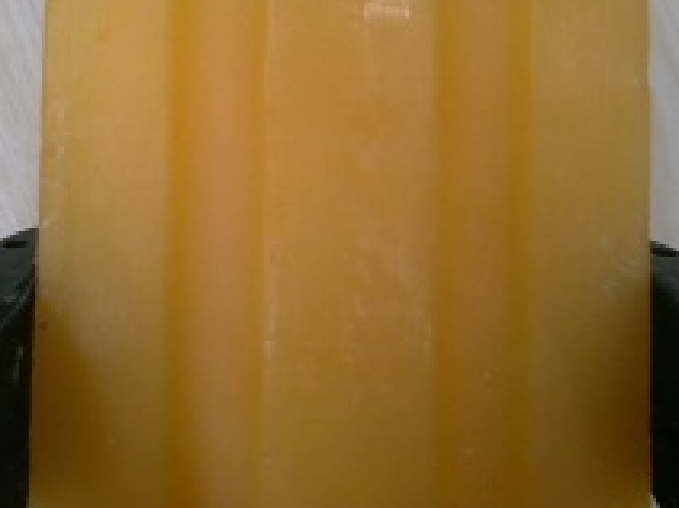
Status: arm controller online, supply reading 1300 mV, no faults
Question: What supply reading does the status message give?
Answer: 1300 mV

Question: Depth estimate for the orange soap bar at (345, 262), please. I need it in meters. Number only.
Answer: 0.072

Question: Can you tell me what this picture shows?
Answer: It's a close-up of a yellow-orange, slightly translucent block with two grooves running down it, with dark gripper parts at either side and a pale surface behind.

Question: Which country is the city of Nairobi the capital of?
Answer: Kenya

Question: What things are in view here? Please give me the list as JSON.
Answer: ["yellow-orange grooved block", "dark gripper finger on the left", "dark gripper finger on the right", "pale background surface"]

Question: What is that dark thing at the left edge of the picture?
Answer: It looks like one of the gripper's dark fingers.

